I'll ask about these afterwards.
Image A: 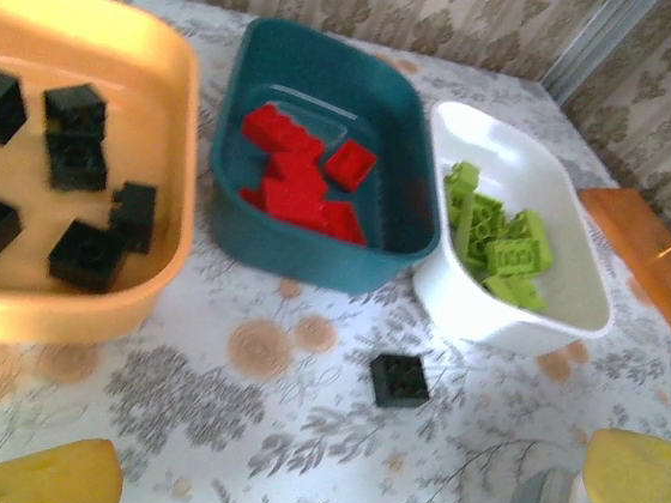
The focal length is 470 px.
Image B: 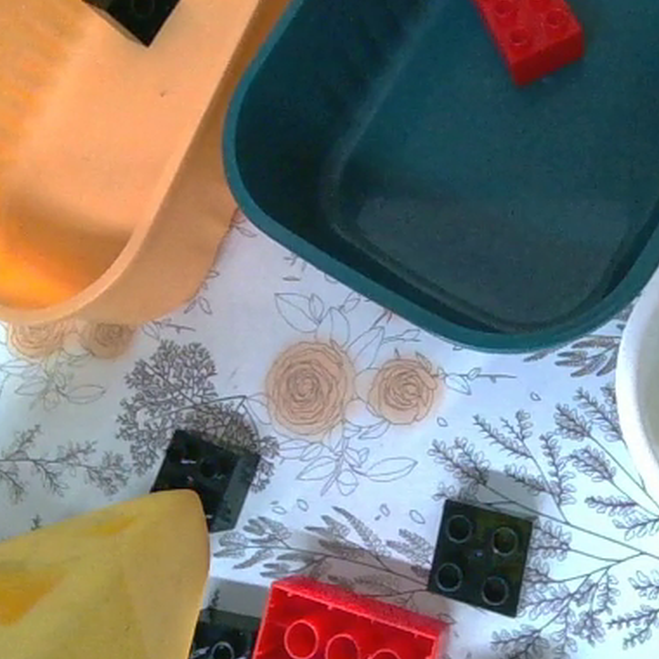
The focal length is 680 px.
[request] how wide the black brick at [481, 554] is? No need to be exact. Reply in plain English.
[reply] For the black brick at [481, 554], the width is 3 centimeters.
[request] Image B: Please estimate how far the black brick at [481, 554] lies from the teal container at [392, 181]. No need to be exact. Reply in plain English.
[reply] The actual distance between the black brick at [481, 554] and the teal container at [392, 181] is close to 15 centimeters.
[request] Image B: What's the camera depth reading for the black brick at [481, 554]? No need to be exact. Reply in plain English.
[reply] The black brick at [481, 554] appears at a camera distance of 23 centimeters.
